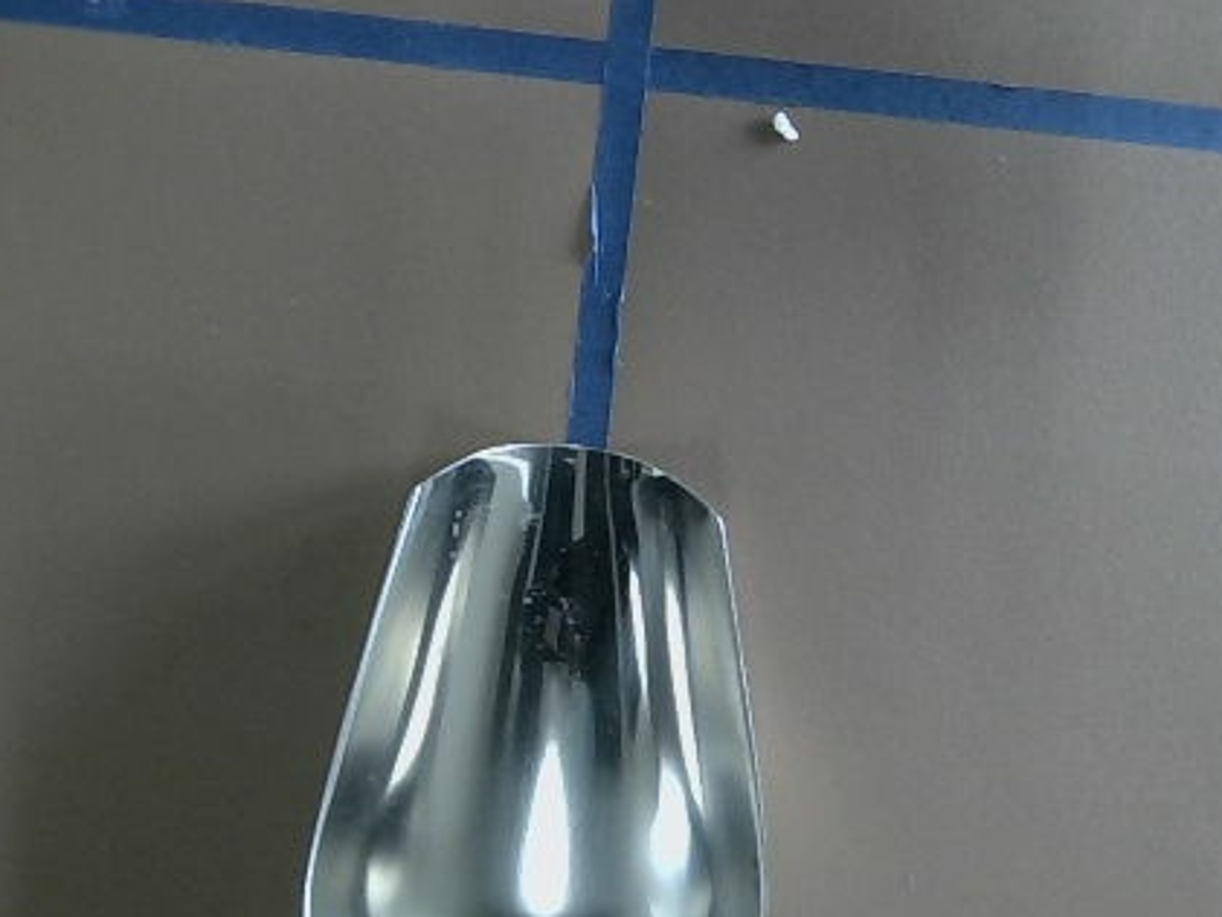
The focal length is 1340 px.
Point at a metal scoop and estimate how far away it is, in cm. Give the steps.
Location: (535, 874)
Edge pixels: (317, 834), (759, 834)
Apparent size = 759 - 317 = 442 px
True size ≈ 9.7 cm
Depth = focal length × true size / apparent size = 1340 × 9.7 / 442 = 29.4 cm
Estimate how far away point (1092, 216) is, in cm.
31.7
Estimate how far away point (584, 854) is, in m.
0.297
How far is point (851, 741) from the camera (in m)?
0.323
